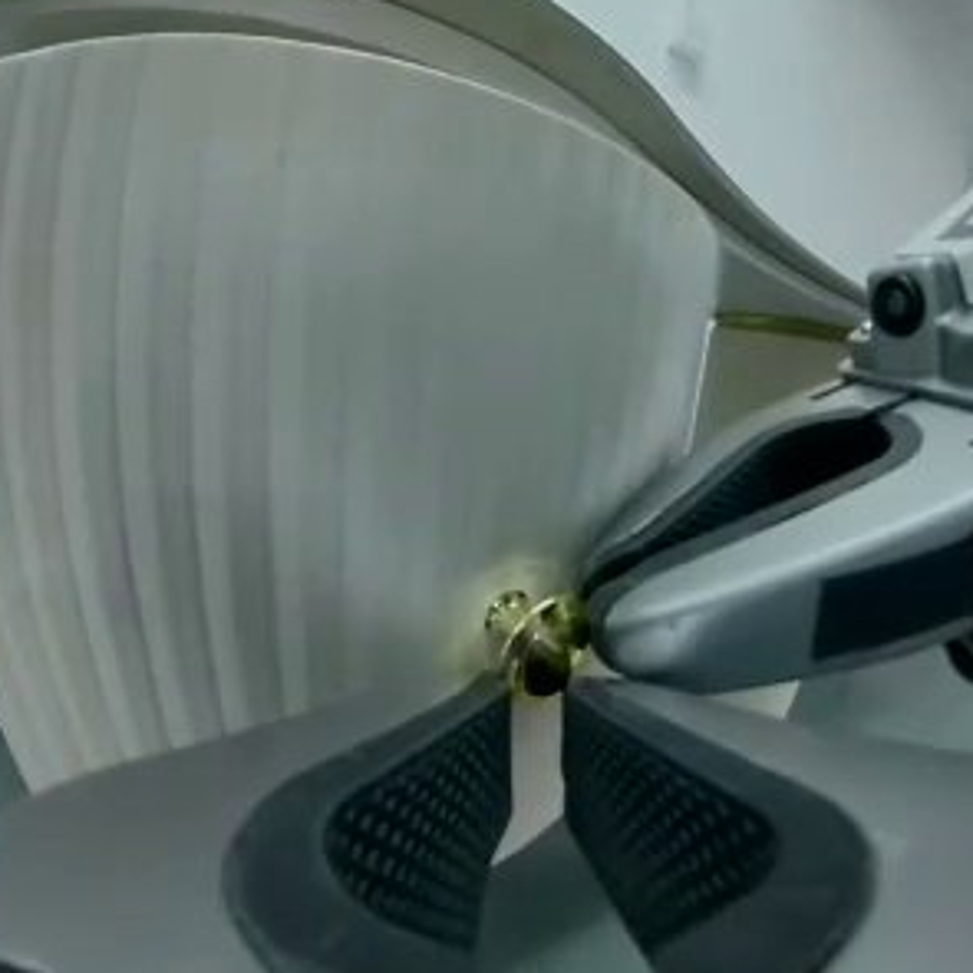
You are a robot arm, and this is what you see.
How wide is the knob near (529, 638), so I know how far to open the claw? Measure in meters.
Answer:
0.020 metres.
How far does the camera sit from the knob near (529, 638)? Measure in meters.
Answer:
0.094 metres.
